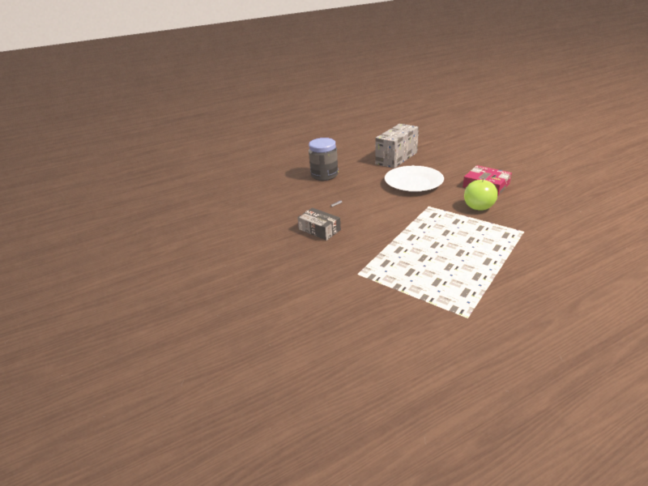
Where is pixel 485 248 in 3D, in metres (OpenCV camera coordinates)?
(0.316, 0.010, 0.816)

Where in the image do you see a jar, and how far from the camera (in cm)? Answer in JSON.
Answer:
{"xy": [323, 159], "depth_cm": 107.8}

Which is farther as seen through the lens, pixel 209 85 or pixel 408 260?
pixel 209 85

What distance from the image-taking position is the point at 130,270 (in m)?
0.840

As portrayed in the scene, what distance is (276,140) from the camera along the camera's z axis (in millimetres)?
1404

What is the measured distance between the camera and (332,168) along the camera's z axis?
1102 millimetres

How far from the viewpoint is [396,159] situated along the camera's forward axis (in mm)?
1145

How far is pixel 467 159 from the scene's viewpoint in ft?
3.823

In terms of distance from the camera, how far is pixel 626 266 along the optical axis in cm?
74.3

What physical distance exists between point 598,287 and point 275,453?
1.922 ft

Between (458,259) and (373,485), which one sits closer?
(373,485)

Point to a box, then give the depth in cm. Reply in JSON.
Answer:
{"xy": [396, 145], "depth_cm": 112.2}

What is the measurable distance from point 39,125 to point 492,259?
1884mm

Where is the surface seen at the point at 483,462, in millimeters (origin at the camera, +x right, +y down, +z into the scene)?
(182, 251, 476)

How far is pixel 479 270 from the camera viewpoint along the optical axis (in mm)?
760

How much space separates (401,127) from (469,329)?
719 mm

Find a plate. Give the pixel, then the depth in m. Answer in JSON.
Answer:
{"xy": [414, 178], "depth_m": 1.083}

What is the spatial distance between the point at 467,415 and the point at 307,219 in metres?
0.503

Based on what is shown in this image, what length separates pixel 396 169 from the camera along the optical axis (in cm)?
110.6
